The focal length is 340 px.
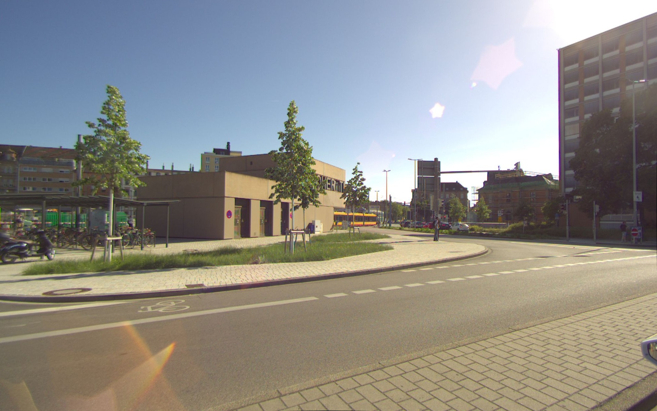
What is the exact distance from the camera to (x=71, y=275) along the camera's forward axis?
341 inches

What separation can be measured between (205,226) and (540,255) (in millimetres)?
20013

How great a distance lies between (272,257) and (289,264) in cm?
194

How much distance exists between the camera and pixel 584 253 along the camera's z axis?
45.9ft

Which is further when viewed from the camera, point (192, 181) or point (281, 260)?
point (192, 181)

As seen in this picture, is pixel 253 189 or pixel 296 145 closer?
pixel 296 145

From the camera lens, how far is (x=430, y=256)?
12.1 metres

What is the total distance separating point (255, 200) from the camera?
26.5 meters

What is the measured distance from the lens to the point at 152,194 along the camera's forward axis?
2608 cm

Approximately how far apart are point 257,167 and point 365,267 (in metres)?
25.5

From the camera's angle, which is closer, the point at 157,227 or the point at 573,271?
the point at 573,271

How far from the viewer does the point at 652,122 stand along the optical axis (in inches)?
1516

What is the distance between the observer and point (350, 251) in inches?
562

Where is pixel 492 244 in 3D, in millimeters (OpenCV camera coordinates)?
(9683, 2070, 20213)

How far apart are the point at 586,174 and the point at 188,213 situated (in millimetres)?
50797

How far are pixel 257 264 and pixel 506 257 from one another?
904cm

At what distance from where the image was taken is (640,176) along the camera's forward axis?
38466 millimetres

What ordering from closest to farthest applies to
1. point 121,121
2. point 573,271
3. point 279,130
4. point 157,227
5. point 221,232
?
1. point 573,271
2. point 121,121
3. point 279,130
4. point 221,232
5. point 157,227

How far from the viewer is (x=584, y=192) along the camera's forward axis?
135 ft

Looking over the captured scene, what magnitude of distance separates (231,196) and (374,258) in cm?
1508

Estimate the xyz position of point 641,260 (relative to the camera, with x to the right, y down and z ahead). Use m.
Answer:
(10.72, 1.75, 11.64)

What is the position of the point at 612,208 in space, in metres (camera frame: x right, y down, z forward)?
(40.83, 0.03, 48.87)

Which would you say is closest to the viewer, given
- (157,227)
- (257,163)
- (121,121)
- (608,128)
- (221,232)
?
(121,121)
